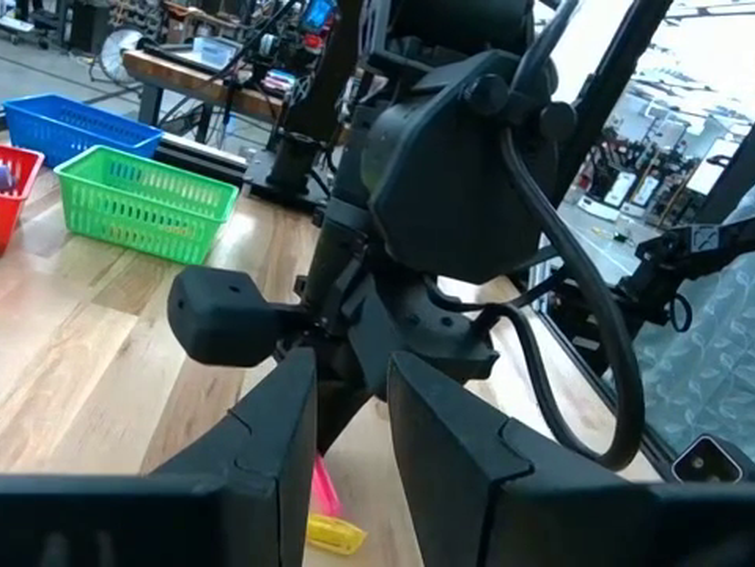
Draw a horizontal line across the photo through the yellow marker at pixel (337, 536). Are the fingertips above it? Yes.
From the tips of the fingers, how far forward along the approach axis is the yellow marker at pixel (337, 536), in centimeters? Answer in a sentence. Counting only the direction the gripper points, the yellow marker at pixel (337, 536) is ahead of the jaw tips by 11.0cm.
